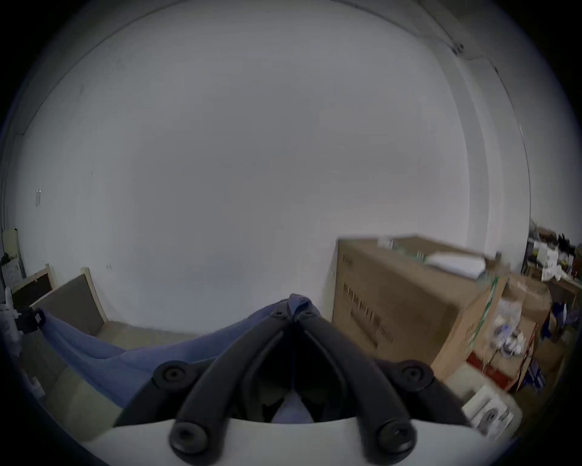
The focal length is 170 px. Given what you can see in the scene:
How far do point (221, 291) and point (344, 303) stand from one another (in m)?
0.56

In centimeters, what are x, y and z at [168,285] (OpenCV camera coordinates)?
(-58.7, 24.7, 66.4)

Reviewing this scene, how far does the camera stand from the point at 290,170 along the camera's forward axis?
67.3cm

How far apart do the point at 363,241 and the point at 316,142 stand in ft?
1.57

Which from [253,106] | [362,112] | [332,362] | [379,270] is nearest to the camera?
[332,362]

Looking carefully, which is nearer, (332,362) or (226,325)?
(332,362)

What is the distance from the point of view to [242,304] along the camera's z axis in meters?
0.74

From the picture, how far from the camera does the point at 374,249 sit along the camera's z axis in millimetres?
605

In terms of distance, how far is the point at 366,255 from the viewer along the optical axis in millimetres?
542

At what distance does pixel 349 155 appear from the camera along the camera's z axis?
2.282ft

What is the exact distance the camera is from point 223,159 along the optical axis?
0.62 m

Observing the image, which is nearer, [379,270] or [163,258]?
[379,270]

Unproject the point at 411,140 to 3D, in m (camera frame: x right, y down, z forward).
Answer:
(0.678, -0.519, 0.721)

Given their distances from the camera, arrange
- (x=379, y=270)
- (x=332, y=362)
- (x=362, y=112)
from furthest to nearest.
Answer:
(x=362, y=112) → (x=379, y=270) → (x=332, y=362)

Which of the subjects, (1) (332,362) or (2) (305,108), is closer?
(1) (332,362)

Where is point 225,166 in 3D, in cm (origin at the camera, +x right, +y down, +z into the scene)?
(-26.0, -26.9, 62.6)

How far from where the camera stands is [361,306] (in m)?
0.56

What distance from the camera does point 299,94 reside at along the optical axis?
61.1 centimetres

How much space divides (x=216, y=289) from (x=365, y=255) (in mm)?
640

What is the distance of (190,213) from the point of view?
2.078ft

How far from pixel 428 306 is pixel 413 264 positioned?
180mm

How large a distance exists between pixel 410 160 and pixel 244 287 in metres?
1.07

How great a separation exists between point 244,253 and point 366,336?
578 mm
